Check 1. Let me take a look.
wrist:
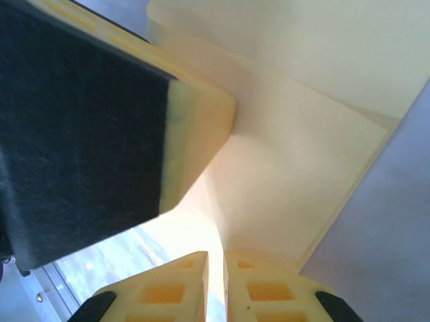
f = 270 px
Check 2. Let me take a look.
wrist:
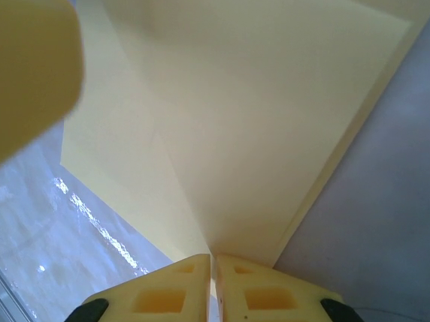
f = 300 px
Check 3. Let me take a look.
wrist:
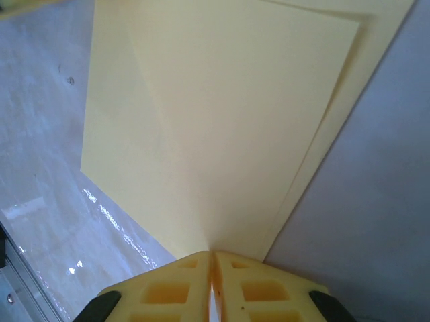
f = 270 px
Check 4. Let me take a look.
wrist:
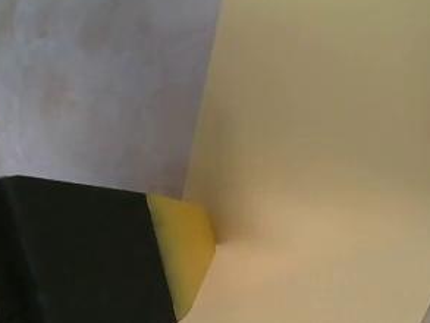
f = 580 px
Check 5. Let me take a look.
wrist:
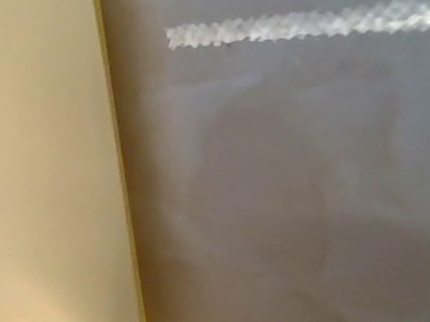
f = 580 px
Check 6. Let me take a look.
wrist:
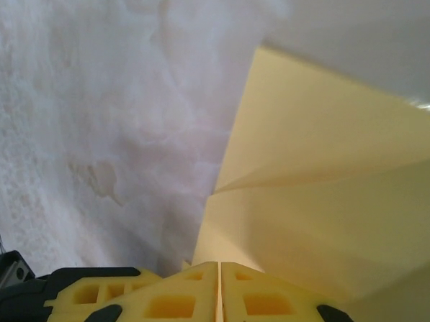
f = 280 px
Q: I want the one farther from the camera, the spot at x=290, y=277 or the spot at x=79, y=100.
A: The spot at x=79, y=100
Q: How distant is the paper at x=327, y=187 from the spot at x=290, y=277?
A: 34 millimetres
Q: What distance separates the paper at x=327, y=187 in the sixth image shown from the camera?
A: 77 millimetres
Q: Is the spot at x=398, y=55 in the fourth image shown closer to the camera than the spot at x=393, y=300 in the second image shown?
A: No
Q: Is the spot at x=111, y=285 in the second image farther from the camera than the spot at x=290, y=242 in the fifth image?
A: Yes
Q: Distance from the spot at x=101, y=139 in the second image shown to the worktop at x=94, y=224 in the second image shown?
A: 41 millimetres
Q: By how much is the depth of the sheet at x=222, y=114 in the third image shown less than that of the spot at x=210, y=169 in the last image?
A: 34 millimetres
